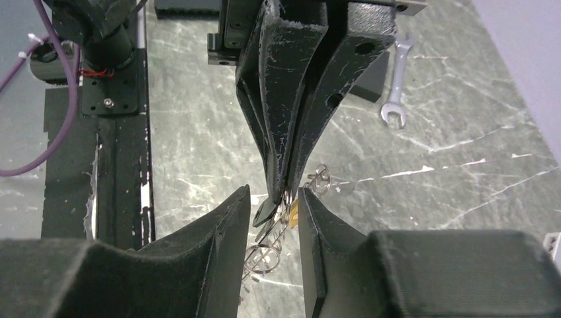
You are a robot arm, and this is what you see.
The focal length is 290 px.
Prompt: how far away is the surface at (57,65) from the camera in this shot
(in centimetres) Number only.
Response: 39.8

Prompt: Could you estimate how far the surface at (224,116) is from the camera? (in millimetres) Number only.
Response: 432

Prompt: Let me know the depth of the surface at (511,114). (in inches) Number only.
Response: 21.9

